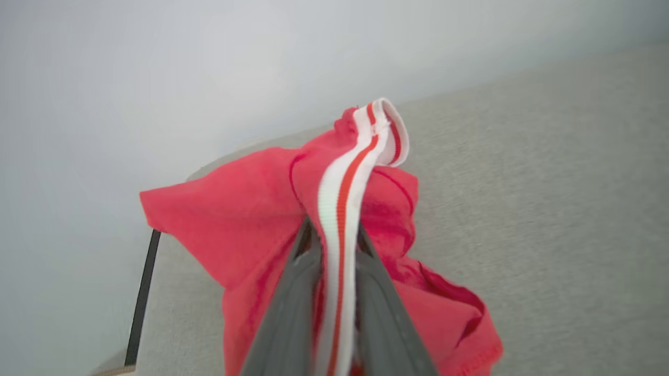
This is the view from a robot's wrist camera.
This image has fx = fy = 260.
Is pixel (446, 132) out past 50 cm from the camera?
No
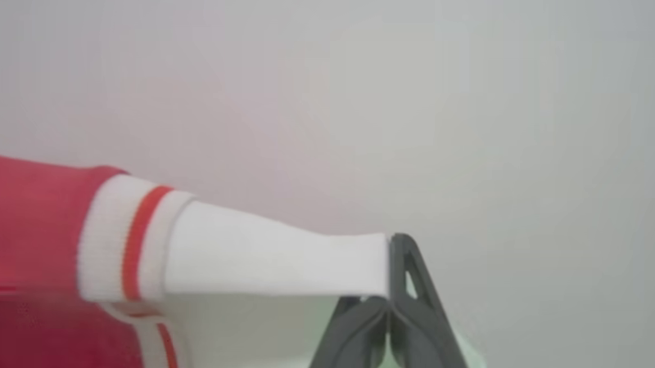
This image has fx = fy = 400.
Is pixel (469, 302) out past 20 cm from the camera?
Yes
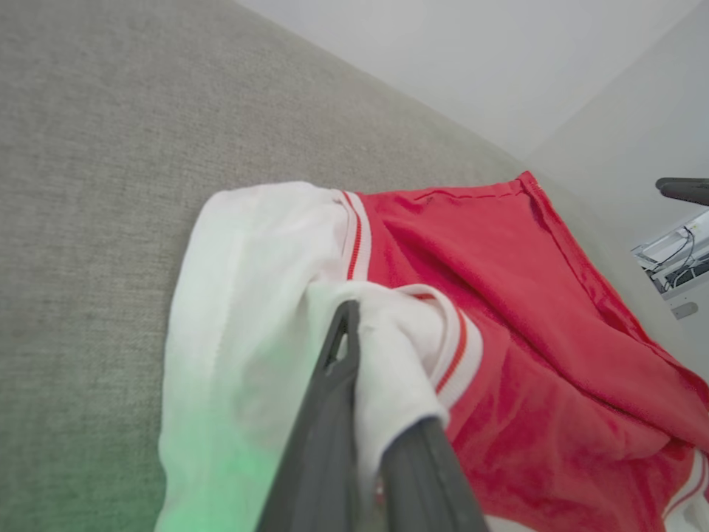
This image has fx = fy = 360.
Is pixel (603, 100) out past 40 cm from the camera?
Yes
